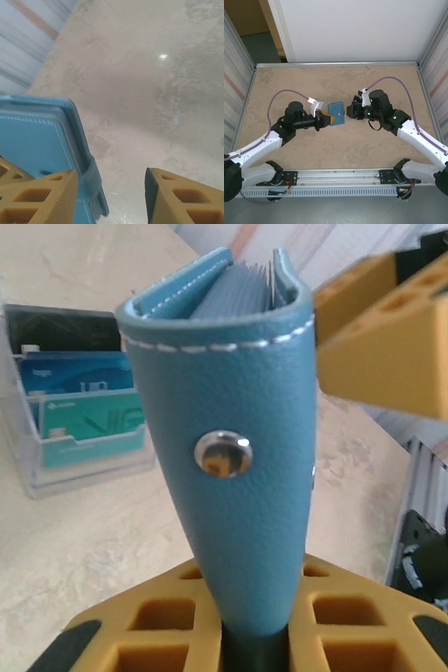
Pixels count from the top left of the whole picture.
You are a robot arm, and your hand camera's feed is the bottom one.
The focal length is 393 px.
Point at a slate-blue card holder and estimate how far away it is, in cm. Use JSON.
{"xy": [235, 412], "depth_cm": 4.3}
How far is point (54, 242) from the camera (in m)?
0.469
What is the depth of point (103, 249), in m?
0.520
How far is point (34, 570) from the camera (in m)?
0.251
